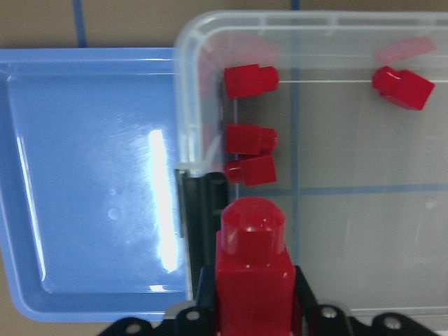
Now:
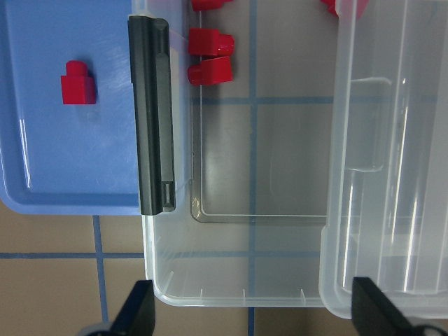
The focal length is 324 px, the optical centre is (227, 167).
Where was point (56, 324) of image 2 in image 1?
out of view
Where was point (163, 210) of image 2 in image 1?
out of view
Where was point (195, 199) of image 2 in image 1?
hidden
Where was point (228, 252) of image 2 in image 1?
out of view
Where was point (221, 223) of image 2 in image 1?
hidden
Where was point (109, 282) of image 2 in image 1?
out of view
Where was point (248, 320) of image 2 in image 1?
out of view
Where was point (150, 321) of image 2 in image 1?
on the gripper
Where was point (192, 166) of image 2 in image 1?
hidden
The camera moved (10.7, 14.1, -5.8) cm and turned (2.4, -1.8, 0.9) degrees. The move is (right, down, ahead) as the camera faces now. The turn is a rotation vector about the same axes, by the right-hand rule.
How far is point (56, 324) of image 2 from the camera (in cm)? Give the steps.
In image 1: out of view, so can't triangulate
Depth by eye ≈ 53.5 cm
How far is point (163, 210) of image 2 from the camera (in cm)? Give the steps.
In image 1: out of view, so can't triangulate
Depth by eye ≈ 31.4 cm
